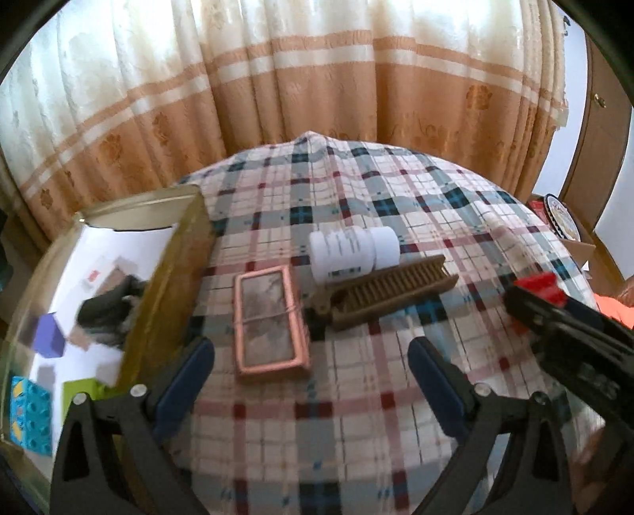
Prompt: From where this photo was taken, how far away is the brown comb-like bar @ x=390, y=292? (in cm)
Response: 14.1 cm from the camera.

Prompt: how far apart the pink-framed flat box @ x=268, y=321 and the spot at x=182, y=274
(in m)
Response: 0.069 m or so.

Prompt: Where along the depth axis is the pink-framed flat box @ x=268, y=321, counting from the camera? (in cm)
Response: Somewhere near 13.4 cm.

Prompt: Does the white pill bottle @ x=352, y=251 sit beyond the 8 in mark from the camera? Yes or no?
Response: No

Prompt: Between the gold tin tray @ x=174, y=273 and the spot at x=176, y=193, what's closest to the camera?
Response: Closer: the gold tin tray @ x=174, y=273

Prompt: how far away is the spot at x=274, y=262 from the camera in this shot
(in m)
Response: It's about 0.184 m away.

